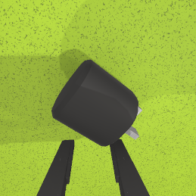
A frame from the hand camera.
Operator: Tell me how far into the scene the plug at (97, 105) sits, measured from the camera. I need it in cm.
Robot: Roughly 8.3 cm
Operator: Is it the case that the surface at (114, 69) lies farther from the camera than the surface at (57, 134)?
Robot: No
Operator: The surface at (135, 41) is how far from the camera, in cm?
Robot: Roughly 11.2 cm
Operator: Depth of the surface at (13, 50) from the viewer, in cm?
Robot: Roughly 10.9 cm
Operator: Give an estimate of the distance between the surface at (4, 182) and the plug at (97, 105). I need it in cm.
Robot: Roughly 15.8 cm
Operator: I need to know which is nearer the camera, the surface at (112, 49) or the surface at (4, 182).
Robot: The surface at (112, 49)
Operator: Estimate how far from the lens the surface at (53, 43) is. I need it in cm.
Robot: Roughly 10.9 cm
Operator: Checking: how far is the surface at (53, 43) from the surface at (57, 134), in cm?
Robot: Roughly 8.3 cm
